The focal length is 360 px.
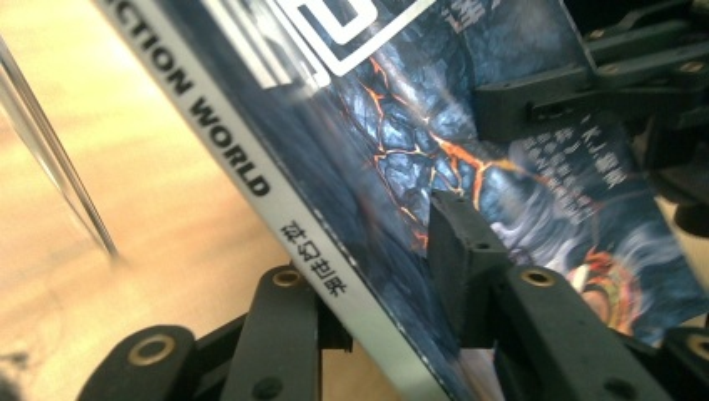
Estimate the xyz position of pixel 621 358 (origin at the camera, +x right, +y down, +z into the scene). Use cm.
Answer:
(3.7, 2.2, 4.9)

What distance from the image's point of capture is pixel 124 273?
183 millimetres

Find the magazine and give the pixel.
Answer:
(351,167)

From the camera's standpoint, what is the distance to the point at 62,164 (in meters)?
0.142

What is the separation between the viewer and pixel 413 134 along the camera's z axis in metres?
0.146

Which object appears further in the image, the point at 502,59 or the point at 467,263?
the point at 502,59

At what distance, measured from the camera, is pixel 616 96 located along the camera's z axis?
0.130 m

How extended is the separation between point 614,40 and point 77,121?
0.312m

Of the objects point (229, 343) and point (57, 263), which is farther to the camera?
point (57, 263)

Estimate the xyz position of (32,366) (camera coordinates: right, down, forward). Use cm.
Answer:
(-13.4, 6.9, 15.0)

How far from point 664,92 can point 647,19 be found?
71 mm

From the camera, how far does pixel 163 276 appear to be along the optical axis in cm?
18.7

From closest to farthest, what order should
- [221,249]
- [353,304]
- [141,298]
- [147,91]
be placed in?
[353,304]
[141,298]
[221,249]
[147,91]

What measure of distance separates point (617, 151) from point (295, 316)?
16.1cm

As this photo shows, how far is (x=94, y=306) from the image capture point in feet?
0.557

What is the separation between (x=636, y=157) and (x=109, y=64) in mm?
357

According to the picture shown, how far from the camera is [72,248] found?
0.609ft

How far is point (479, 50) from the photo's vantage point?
14.6 cm
